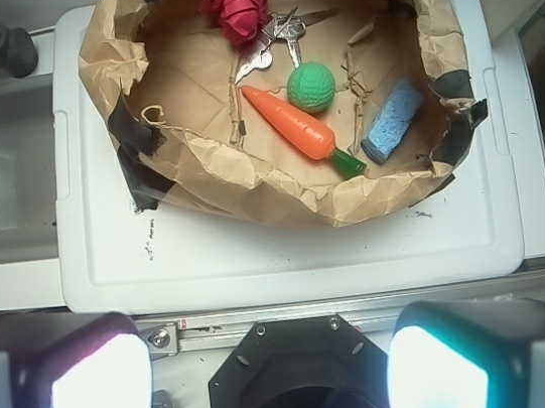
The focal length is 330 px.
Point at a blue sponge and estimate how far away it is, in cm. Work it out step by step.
Location: (390, 125)
Endpoints: (371, 158), (412, 87)
Size in the image = √((412 − 371)² + (158 − 87)²) = 82 px
True size ≈ 7.2 cm
Depth = focal length × true size ÷ size in the image = 330 × 7.2 ÷ 82 = 29.0 cm
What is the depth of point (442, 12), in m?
0.20
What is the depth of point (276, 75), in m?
0.30
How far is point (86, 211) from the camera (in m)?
0.29
